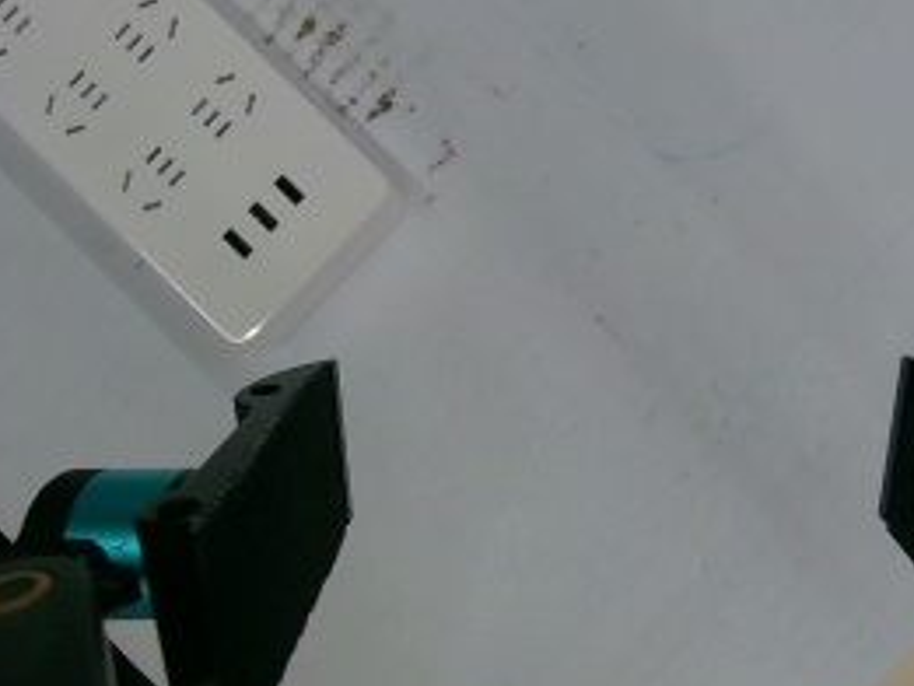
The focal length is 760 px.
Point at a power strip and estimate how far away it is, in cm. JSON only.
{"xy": [131, 85], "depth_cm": 28.4}
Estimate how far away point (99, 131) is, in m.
0.284
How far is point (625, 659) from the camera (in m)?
0.305
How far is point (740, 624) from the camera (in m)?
0.304
